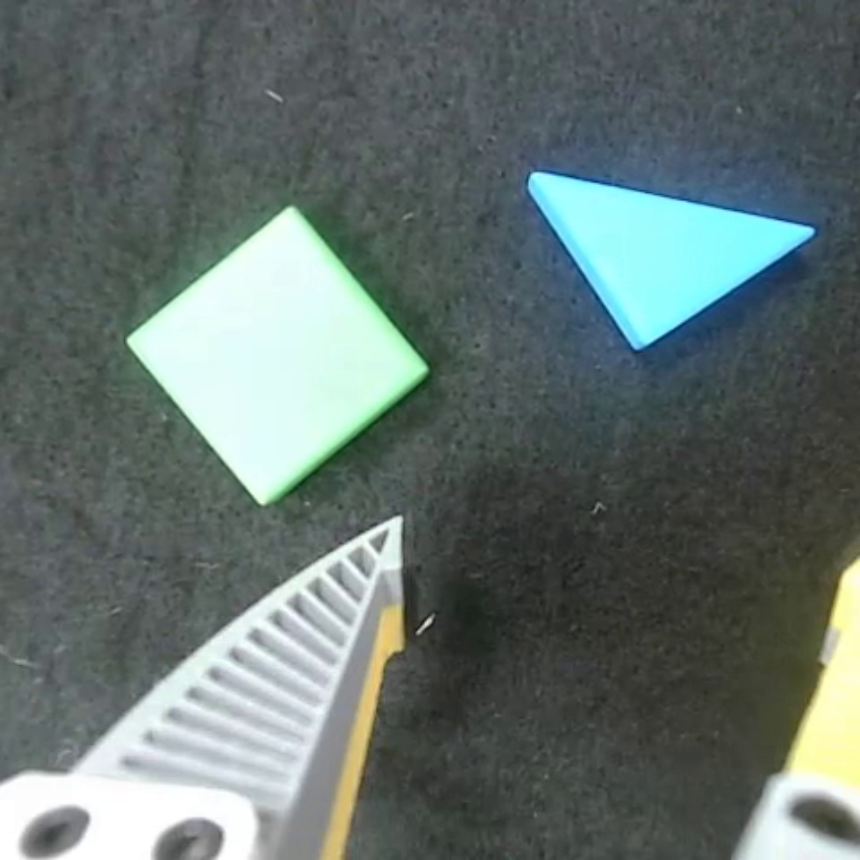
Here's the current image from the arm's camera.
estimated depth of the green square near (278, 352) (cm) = 13.1
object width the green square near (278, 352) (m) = 0.035
